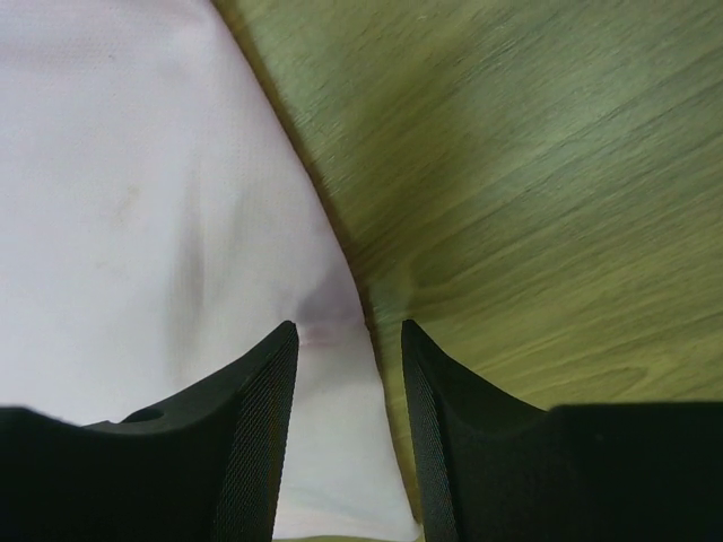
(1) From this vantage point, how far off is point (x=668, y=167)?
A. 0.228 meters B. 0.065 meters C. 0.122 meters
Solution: C.
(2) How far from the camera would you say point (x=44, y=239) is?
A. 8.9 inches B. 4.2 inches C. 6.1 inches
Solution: C.
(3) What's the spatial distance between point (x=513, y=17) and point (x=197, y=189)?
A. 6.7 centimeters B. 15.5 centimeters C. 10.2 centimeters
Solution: C.
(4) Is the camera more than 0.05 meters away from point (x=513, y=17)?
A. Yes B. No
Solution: A.
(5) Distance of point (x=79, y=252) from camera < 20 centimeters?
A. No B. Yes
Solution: B.
